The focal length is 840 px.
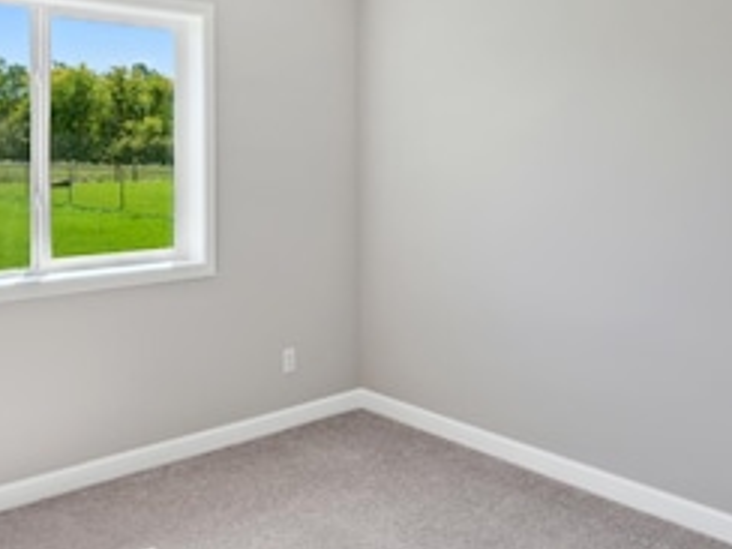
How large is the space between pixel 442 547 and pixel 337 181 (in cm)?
191

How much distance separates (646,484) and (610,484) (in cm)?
14

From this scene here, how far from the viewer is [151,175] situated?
379 centimetres

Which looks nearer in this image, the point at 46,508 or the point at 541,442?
the point at 46,508

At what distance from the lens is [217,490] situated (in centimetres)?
357

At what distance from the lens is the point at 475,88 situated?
3.99 m

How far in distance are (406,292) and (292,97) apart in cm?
115

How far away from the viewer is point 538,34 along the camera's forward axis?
3.74 metres

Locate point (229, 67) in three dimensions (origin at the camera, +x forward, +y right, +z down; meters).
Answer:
(3.81, -0.65, -0.98)

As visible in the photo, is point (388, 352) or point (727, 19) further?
point (388, 352)

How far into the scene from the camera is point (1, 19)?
308cm

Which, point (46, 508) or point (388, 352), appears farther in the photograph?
point (388, 352)

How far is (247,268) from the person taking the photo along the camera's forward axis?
4.05m

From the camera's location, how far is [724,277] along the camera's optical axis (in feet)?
11.0

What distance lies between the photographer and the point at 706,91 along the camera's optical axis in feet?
10.8

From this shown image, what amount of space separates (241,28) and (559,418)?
2.23 metres

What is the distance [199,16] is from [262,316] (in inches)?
58.2

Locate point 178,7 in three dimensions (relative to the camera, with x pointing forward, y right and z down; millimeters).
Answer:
(3535, -844, -1196)

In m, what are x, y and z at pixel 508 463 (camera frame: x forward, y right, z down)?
(4.05, 0.58, 0.79)

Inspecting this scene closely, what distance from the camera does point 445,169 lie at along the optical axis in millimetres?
4168

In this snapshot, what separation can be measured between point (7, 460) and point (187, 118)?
1.67 metres
